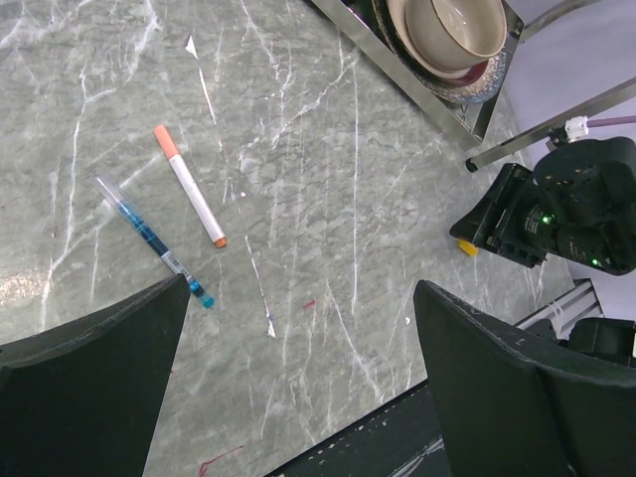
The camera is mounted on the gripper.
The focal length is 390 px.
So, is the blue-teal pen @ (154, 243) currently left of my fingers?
yes
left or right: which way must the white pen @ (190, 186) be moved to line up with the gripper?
right
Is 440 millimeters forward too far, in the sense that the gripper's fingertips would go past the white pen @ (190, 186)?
yes
